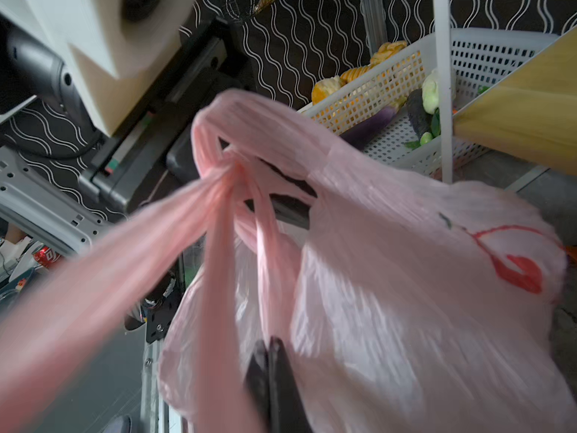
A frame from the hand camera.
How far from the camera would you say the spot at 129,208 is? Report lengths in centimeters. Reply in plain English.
Close to 9.5 centimeters.
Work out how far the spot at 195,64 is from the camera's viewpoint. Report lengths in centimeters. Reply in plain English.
The spot at 195,64 sits about 11.3 centimeters away.
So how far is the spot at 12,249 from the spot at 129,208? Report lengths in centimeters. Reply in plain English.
That's roughly 138.5 centimeters.
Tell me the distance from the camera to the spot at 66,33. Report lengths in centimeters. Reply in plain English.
4.7 centimeters, roughly.
